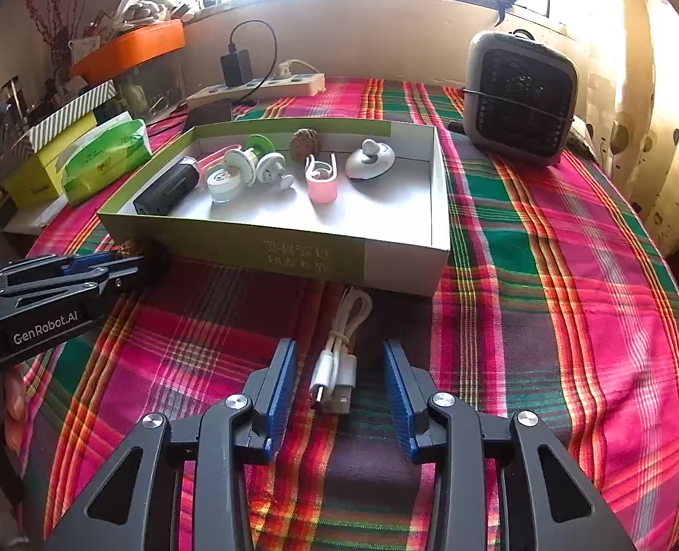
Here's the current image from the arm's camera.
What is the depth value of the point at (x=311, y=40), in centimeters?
43.3 cm
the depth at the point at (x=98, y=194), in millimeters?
252 mm
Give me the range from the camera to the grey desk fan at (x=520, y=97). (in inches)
7.6 in
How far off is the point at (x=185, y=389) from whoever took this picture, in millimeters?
117 mm
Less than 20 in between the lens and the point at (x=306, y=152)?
yes
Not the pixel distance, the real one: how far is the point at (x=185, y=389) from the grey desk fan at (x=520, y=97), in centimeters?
34.1 cm
